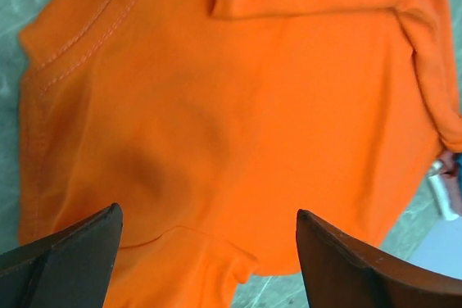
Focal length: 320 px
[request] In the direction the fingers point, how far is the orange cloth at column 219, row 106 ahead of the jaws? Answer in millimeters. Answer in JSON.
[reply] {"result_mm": 99}
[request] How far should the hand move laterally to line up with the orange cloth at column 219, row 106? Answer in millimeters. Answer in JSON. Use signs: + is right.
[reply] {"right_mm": 3}
